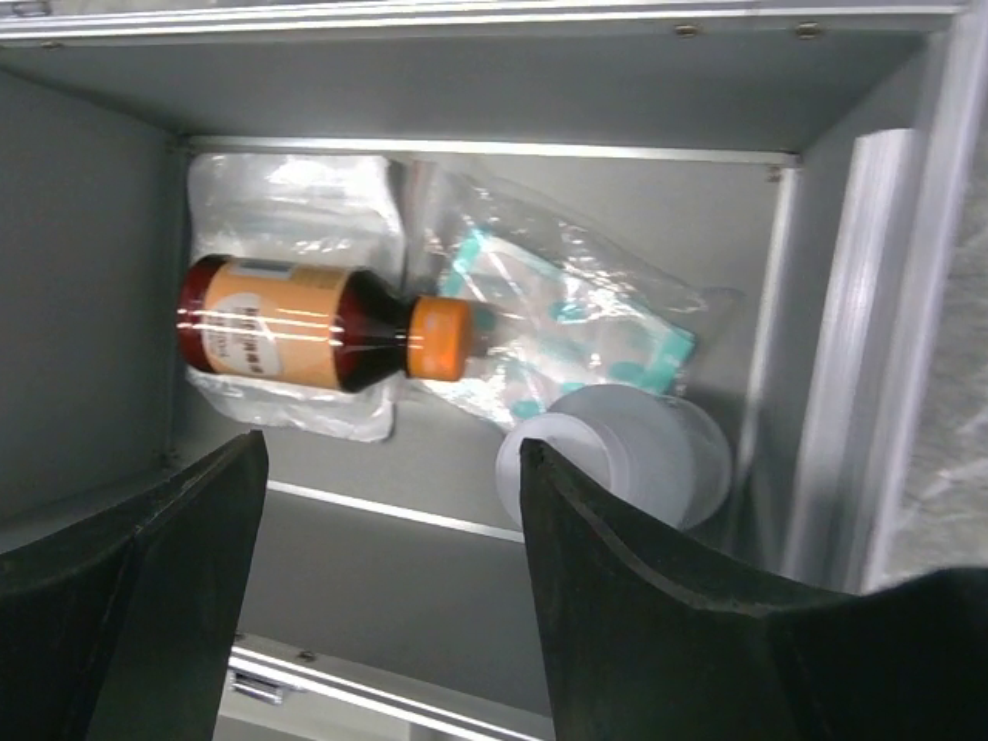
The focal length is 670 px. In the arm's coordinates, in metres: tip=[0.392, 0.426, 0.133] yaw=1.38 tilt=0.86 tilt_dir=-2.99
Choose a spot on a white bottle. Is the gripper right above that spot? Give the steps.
White bottle: pixel (646, 443)
Where the gripper would land: (504, 397)
Offset right in the image ≈ 0.053 m
Offset up in the image ≈ -0.003 m
Image right, in the arm's axes = (cos(yaw), sin(yaw)) = (cos(1.38), sin(1.38)) = (0.190, 0.982)
Image up, in the arm's axes = (-sin(yaw), cos(yaw)) = (-0.982, 0.190)
Move = offset right × image right + offset up × image up = 0.053 × (0.190, 0.982) + (-0.003) × (-0.982, 0.190) = (0.013, 0.051) m
New position = tip + move = (0.392, 0.426) + (0.013, 0.051) = (0.405, 0.477) m
Length of the move = √(0.013² + 0.051²) = 0.053 m
Lined up (within 0.02 m)? 0.053 ≥ 0.02, so no
